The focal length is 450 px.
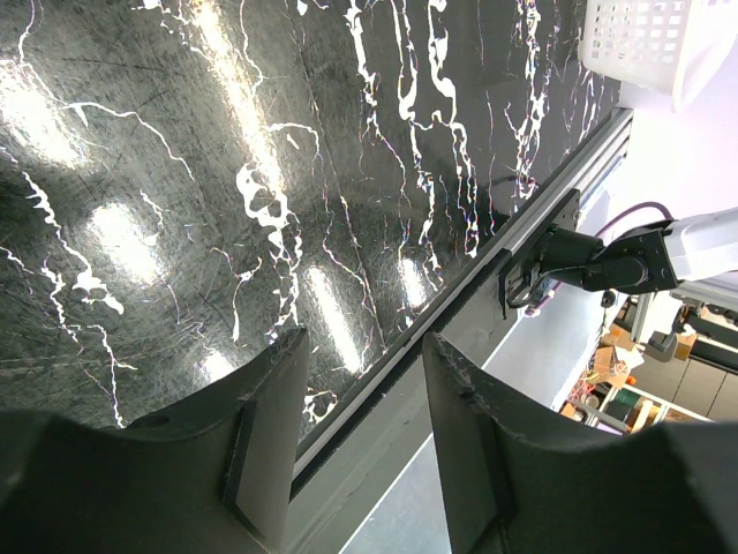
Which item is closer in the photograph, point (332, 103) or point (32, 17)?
point (32, 17)

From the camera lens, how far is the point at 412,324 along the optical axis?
0.399 meters

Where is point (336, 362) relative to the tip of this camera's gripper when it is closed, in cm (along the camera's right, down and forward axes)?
(-2.4, 4.2, 18.7)

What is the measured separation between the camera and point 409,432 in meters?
0.452

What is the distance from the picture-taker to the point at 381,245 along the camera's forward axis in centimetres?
33.1

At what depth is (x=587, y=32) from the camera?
0.454 metres

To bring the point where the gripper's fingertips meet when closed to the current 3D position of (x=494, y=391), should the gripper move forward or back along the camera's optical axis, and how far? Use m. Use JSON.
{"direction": "back", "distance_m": 0.057}

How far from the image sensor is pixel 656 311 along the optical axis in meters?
1.338

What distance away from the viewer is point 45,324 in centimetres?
18.3

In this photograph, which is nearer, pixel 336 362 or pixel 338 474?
pixel 336 362

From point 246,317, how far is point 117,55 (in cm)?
14.2

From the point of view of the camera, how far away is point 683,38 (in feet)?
1.234

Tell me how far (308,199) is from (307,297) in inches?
2.52

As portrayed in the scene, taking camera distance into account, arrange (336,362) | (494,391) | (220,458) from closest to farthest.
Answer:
(220,458), (494,391), (336,362)

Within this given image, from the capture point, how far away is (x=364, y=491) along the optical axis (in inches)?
16.64

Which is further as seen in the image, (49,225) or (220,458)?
(49,225)

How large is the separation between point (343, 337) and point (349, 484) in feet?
0.508

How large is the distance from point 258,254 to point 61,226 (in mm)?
97

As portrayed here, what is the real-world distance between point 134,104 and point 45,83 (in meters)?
0.030

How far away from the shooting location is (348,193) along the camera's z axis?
28.9cm

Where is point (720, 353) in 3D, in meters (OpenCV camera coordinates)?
(3.278, 0.680, 4.170)

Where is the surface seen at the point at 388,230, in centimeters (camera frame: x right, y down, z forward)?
(1.3, -3.7, 33.1)

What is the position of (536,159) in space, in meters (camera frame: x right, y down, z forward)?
(0.179, -0.131, 0.484)

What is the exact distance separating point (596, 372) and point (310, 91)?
339.8 centimetres

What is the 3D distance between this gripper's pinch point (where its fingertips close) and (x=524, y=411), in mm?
74

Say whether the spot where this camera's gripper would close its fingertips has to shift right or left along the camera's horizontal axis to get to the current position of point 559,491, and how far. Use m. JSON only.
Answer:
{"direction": "right", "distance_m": 0.024}

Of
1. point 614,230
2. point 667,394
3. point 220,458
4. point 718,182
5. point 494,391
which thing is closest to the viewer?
point 220,458
